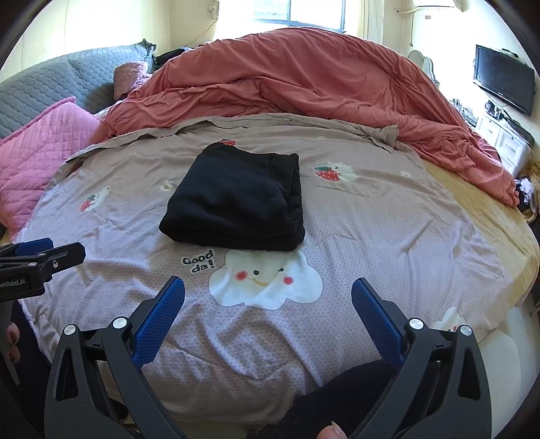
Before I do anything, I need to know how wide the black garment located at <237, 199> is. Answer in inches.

Approximately 7 inches

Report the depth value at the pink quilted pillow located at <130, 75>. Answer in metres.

Approximately 0.79 metres

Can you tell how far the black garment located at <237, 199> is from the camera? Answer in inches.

Approximately 11 inches

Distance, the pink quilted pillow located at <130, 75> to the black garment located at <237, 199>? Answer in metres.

Approximately 1.25 metres

